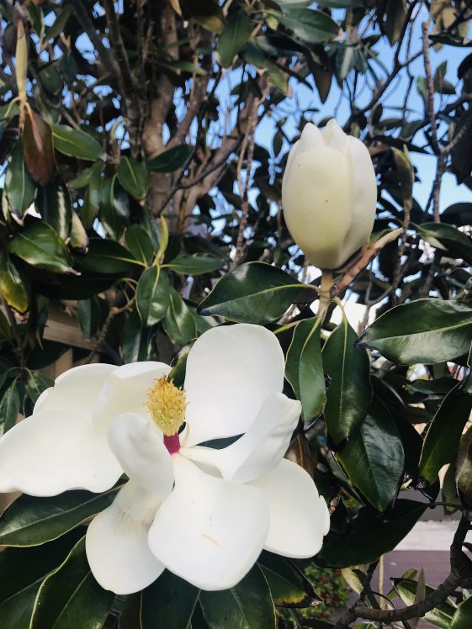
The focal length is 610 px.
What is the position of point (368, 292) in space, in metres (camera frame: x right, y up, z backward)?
(0.28, 0.05, -1.31)

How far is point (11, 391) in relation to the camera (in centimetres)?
101

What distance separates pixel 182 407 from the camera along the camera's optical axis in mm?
481

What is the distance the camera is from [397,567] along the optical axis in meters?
4.80

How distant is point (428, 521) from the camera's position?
653 centimetres

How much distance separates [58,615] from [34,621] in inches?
0.7

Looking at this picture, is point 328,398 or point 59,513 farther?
point 328,398

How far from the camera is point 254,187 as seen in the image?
175 centimetres

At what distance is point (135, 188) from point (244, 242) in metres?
0.53

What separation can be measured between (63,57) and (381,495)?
1.48 m

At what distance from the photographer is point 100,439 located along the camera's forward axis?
465 mm

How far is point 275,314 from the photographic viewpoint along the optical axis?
66cm

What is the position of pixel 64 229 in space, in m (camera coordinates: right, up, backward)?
(-0.26, 0.13, -0.92)

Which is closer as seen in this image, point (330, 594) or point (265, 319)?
point (265, 319)

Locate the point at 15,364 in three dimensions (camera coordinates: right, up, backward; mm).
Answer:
(-414, -94, -1133)

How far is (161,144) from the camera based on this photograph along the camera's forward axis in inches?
61.9

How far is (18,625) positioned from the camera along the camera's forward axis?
481 mm

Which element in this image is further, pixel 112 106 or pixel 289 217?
pixel 112 106

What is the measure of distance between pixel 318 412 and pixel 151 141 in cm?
118

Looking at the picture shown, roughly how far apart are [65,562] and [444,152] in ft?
3.34

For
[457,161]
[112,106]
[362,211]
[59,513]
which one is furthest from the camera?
[112,106]

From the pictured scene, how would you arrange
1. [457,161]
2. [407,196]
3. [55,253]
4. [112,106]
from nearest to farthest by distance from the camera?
1. [55,253]
2. [407,196]
3. [457,161]
4. [112,106]

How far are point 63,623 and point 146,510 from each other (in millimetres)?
116
